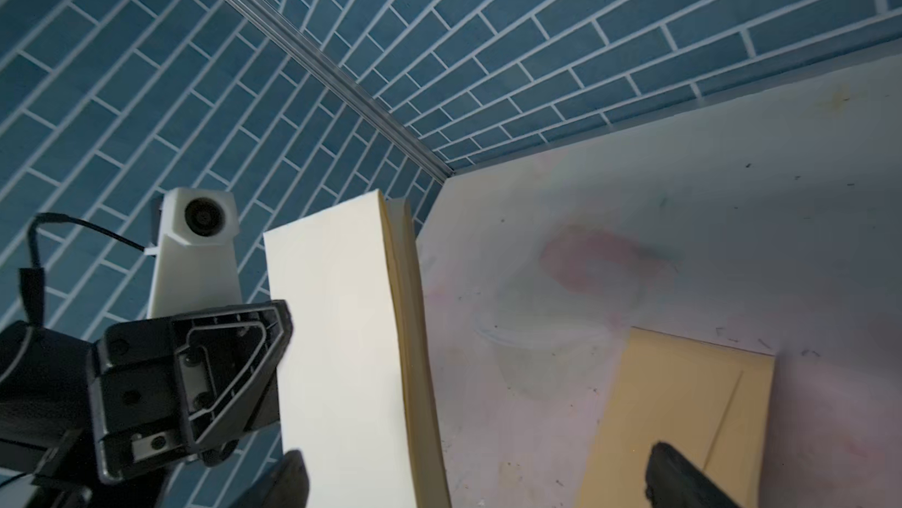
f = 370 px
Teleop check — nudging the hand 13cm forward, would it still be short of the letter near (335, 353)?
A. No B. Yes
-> A
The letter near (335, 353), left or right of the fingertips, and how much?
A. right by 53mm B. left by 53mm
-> B
